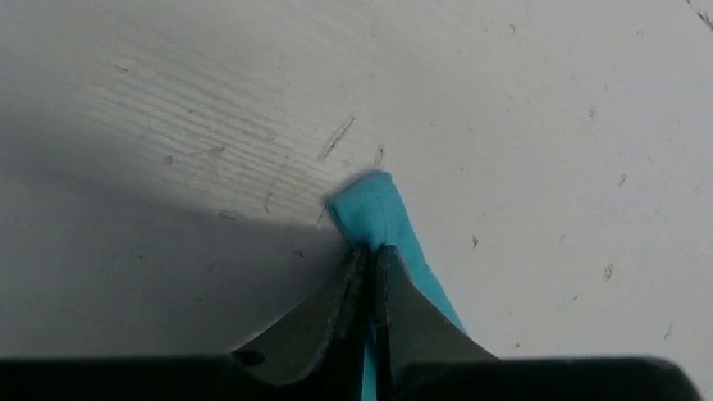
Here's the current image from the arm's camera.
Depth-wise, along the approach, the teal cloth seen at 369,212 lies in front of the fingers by 0.9 centimetres.
